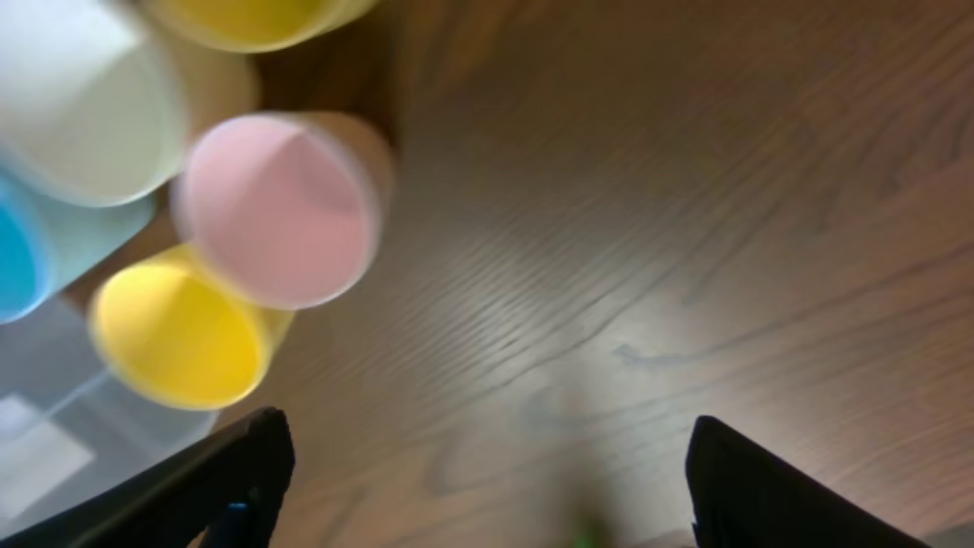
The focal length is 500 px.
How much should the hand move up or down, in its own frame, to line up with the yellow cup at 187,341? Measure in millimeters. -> down: 53
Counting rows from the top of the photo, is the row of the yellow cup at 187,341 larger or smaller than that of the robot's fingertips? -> smaller
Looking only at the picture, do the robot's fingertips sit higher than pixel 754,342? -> no
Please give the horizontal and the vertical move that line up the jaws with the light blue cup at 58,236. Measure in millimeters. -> left: 177 and up: 0
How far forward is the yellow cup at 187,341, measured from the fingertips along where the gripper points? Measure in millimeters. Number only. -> 122
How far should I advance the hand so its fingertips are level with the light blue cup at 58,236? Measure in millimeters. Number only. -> 118
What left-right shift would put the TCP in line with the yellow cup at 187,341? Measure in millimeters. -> left: 138
